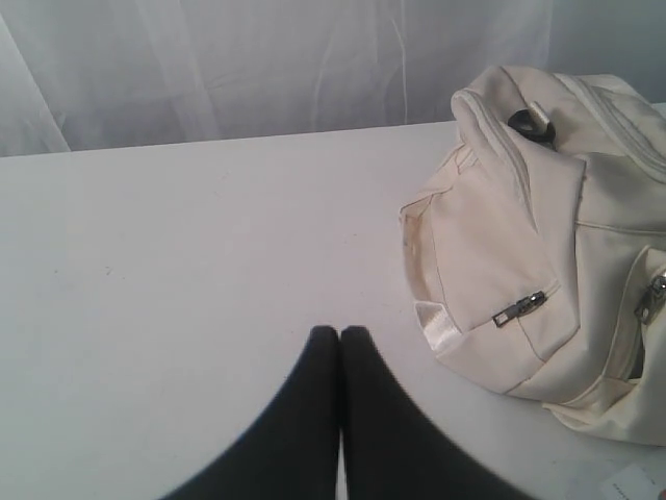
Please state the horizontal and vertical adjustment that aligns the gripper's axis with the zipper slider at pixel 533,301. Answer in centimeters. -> Go 14.4 cm to the right and 10.9 cm down.
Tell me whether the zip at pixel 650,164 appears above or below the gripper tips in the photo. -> The zip at pixel 650,164 appears above the gripper tips in the photo.
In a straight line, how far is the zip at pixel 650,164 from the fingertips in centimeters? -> The zip at pixel 650,164 is 25.4 cm away.
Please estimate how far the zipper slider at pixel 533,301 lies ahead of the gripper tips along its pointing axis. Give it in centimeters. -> 22.9 cm in the pointing direction.
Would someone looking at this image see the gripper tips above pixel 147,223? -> No.
